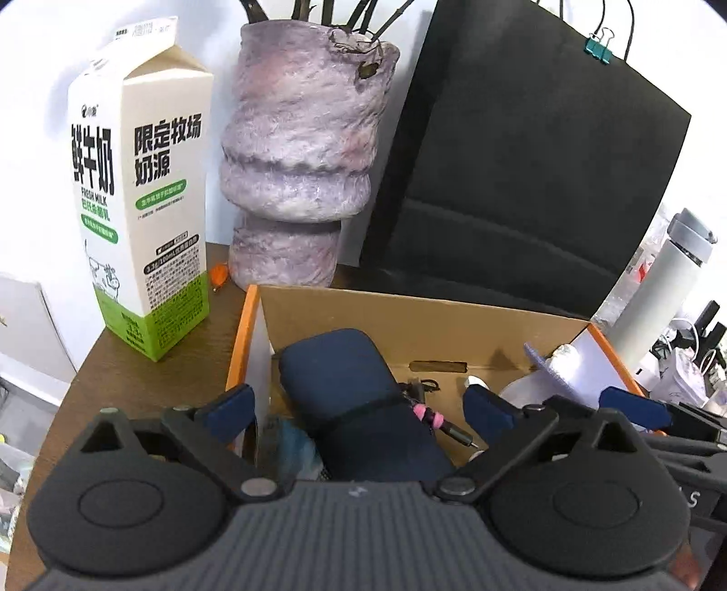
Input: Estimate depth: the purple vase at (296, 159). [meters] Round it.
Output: 0.21 m
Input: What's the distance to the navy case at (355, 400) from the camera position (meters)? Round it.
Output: 0.19 m
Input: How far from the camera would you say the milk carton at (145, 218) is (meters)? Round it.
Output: 0.16 m
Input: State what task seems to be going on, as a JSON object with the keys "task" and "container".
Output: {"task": "putting items into or taking items out of a box", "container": "open cardboard box"}
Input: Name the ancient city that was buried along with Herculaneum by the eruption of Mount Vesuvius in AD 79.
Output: Pompeii
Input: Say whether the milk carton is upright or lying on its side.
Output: Upright
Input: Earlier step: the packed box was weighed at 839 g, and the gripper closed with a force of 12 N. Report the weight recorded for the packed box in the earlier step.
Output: The packed box weighed 839 g.
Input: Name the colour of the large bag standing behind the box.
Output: Black
